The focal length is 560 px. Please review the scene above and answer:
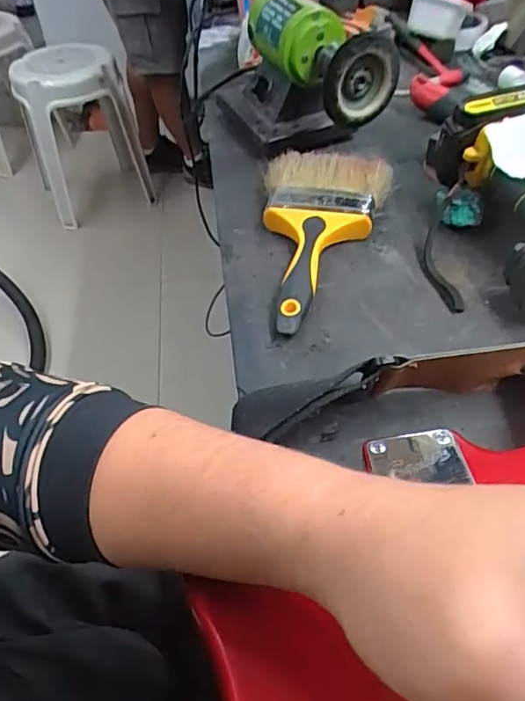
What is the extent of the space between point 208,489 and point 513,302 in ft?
1.121

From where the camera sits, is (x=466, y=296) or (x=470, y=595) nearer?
(x=470, y=595)

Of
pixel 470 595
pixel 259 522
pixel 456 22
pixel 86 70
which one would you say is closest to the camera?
pixel 470 595

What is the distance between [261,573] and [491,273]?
378mm

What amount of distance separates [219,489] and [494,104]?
0.437 m

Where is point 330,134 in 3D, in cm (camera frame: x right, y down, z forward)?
(7.6, -24.0, 66.0)

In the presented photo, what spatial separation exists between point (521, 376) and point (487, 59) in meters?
0.602

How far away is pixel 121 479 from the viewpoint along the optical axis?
0.769ft

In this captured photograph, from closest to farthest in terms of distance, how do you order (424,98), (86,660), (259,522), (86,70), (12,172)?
(259,522) < (86,660) < (424,98) < (86,70) < (12,172)

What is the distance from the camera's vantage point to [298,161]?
57.1 cm

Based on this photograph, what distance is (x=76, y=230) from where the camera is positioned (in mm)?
2045

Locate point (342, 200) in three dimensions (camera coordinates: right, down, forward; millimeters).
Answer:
(75, -139, 545)

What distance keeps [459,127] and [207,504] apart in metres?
0.426

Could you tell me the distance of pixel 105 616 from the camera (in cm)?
43.7

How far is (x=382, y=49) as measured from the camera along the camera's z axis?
542 millimetres

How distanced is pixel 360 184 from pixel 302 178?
0.056m

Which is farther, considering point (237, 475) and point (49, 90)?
point (49, 90)

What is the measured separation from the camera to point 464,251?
1.730 feet

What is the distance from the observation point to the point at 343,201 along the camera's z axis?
0.544 m

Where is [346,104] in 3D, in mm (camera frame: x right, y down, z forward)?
(81, -236, 572)

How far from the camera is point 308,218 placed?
525 mm

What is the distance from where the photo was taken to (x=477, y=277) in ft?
1.620

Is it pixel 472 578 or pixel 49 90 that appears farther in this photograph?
pixel 49 90
